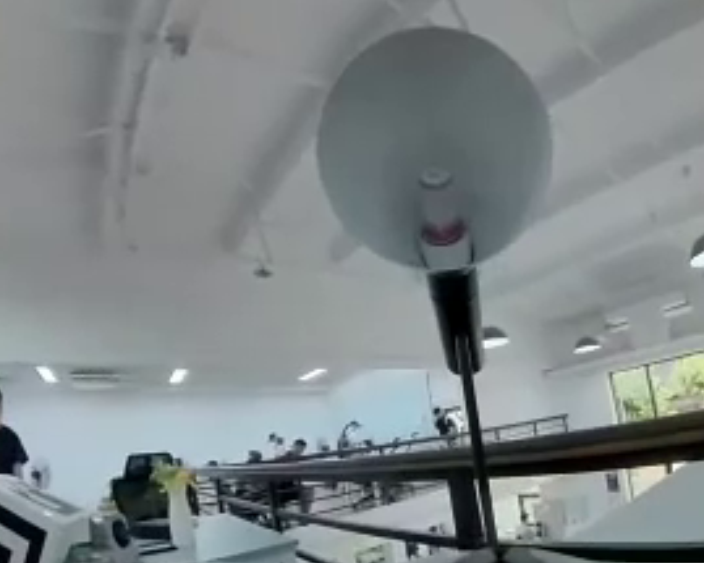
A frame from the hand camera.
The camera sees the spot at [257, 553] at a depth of 1.277 metres.
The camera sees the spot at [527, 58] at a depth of 2.985 metres.
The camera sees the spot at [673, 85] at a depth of 2.801 metres.
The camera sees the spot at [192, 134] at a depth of 3.741 metres.
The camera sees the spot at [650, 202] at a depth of 4.354 metres.
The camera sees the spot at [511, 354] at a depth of 6.165 metres.
